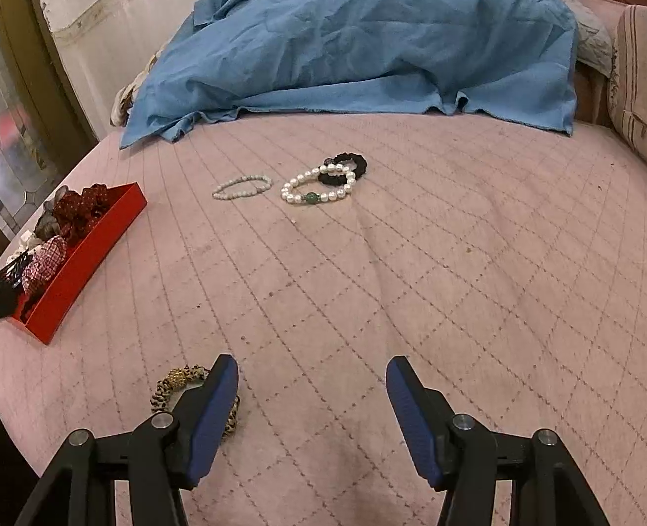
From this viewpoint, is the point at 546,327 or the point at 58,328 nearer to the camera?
the point at 546,327

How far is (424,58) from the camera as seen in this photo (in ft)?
1.369

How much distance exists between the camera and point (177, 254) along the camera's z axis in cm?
28.0

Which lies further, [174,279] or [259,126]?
[259,126]

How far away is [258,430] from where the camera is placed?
15.3 cm

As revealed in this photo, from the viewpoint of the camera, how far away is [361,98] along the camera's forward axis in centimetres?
48.1

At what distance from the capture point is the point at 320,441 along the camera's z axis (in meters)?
0.145

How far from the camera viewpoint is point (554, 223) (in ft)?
0.766

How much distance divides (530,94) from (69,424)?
0.761 metres

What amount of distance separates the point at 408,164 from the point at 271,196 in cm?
15.9

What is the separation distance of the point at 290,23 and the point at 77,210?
48.2cm

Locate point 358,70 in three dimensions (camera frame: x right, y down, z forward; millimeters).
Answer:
(66, -348, 468)

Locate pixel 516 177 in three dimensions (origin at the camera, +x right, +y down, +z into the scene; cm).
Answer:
(22.3, -10.2, 29.0)

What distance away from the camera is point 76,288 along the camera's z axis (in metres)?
0.255

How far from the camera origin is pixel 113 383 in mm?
180

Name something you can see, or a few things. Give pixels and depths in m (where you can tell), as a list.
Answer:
- blue cloth (366, 38): 0.422 m
- small white bead bracelet (241, 186)
- black scrunchie (360, 164): 0.331 m
- red tray (84, 257): 0.265 m
- leopard-print scrunchie (178, 383)
- larger pearl bracelet (317, 193)

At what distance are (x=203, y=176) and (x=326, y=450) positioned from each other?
0.373 meters

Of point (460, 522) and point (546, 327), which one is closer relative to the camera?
point (460, 522)
